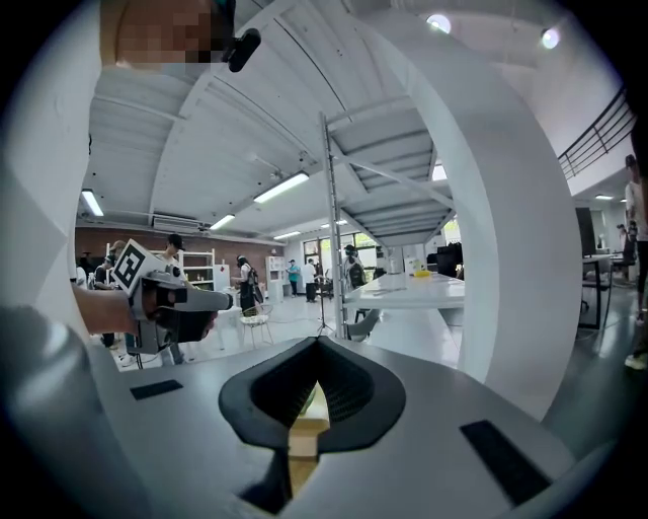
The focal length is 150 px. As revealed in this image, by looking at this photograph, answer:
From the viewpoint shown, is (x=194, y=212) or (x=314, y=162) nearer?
(x=314, y=162)

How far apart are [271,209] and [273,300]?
282.8cm

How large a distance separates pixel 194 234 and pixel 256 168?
3.407 m

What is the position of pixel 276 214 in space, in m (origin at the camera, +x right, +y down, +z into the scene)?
(-1.316, -1.352, 4.252)

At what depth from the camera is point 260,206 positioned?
11.949 ft

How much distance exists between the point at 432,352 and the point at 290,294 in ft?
15.299

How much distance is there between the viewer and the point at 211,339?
2.326 metres

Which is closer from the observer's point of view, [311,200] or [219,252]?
[311,200]

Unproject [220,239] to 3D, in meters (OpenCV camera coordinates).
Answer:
(-3.396, -0.709, 4.543)

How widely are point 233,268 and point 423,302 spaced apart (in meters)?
5.352

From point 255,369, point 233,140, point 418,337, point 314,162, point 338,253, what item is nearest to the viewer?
point 255,369

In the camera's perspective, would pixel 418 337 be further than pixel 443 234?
No

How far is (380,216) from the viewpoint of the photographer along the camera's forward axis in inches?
34.66

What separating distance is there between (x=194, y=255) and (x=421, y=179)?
5588 millimetres

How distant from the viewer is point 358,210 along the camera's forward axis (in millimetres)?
763

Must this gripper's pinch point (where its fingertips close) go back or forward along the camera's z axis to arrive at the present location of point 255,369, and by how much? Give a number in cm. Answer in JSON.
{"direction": "back", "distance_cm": 4.6}

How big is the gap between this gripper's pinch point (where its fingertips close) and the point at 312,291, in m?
4.907

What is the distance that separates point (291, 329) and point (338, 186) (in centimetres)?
316.2

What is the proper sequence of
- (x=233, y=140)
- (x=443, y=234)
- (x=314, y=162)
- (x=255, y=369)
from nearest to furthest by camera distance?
(x=255, y=369)
(x=233, y=140)
(x=314, y=162)
(x=443, y=234)

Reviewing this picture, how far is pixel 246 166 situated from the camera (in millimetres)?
2194

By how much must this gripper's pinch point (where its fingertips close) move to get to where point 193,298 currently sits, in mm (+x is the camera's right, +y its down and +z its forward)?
(-172, -1, 68)

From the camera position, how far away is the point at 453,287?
1.908 ft

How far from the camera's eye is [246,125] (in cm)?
141.3

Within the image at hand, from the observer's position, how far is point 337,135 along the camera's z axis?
735 mm

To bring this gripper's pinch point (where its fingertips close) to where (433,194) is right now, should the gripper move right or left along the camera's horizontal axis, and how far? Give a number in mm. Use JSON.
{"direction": "right", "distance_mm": 404}

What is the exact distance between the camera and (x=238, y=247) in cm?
488.5

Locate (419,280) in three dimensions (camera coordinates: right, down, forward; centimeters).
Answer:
(70.5, 14.0, 99.9)
